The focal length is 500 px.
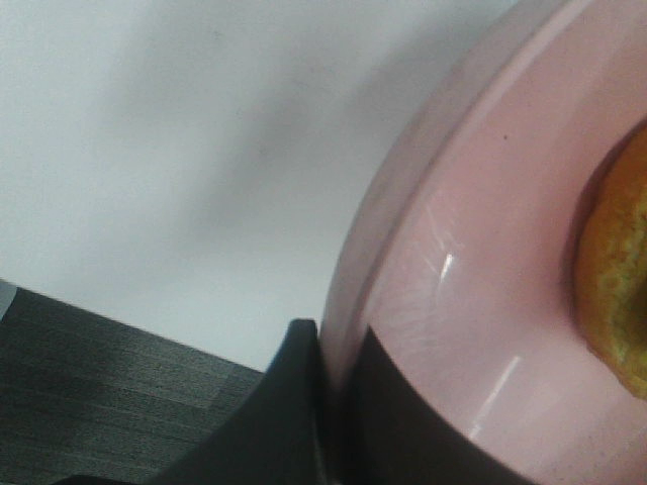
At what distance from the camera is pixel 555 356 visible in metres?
0.143

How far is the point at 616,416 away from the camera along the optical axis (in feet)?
0.500

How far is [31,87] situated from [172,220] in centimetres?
6.6

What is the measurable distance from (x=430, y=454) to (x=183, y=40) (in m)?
0.163

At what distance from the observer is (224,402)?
1083 mm

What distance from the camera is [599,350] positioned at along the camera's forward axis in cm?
14.2

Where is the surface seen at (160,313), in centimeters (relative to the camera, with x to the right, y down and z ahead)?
(-6.8, 3.8, 21.2)

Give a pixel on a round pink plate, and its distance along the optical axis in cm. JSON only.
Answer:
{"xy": [475, 304], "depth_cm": 12.8}

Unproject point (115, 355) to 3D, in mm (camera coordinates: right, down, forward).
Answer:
(-385, 246, 943)

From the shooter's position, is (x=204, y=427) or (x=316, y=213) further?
(x=204, y=427)

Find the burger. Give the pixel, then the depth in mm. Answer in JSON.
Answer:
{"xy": [619, 293], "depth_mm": 134}

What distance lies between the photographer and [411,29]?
21.6cm

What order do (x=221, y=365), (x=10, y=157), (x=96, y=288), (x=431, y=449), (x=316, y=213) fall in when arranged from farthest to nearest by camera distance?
(x=221, y=365) → (x=316, y=213) → (x=96, y=288) → (x=10, y=157) → (x=431, y=449)

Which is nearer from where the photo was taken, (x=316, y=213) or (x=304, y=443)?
(x=304, y=443)

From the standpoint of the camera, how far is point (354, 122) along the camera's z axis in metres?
0.219

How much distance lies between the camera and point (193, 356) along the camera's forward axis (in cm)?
100.8

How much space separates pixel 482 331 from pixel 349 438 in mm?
58

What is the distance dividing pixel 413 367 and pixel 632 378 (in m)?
0.065

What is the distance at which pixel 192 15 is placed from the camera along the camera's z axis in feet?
0.593
